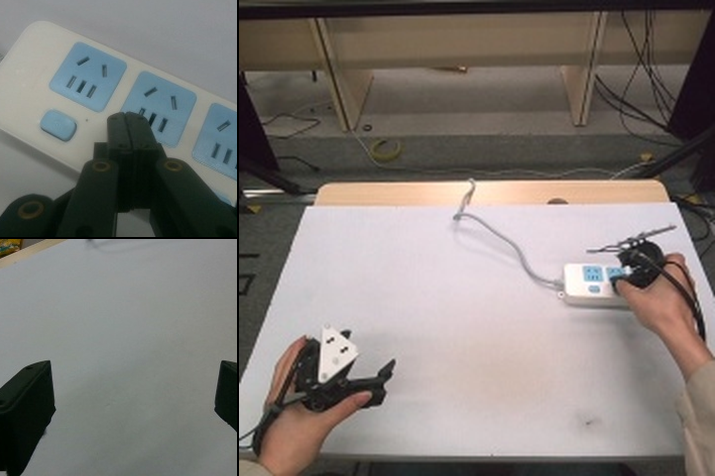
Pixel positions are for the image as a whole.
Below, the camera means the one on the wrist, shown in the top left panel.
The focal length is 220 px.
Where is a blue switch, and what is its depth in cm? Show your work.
Position in the image: (59, 125)
Endpoints: (44, 117), (74, 133)
Span in pixels = sqrt((74 - 44)^2 + (133 - 117)^2) = 34 px
Physical span ≈ 1.8 cm
Depth = focal length * physical span / span in pixels = 220 * 1.8 / 34 = 11.6 cm
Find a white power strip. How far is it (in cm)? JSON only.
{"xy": [95, 132], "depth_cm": 11.3}
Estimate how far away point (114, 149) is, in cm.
7.5
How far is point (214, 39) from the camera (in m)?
0.163
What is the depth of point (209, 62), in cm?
15.8
